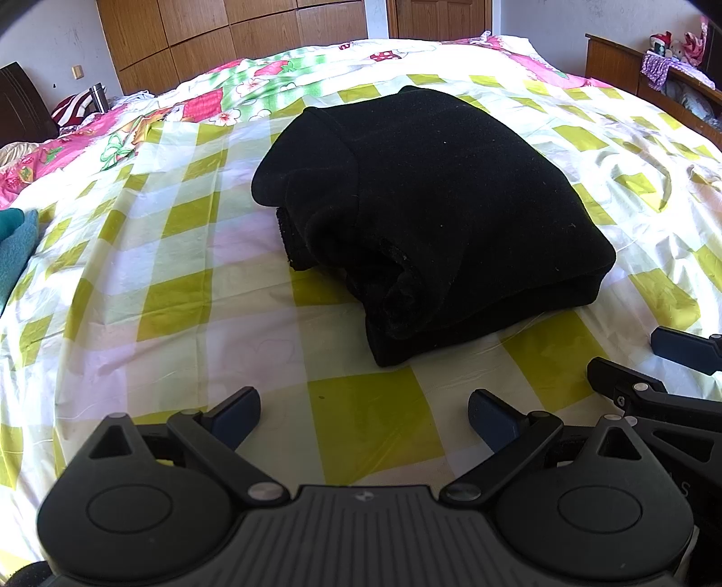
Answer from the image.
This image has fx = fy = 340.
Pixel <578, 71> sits 139.5 cm from the camera.
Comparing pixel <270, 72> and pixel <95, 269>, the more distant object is pixel <270, 72>.
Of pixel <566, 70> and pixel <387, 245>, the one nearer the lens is pixel <387, 245>.
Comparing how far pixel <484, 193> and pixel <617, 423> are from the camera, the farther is pixel <484, 193>.
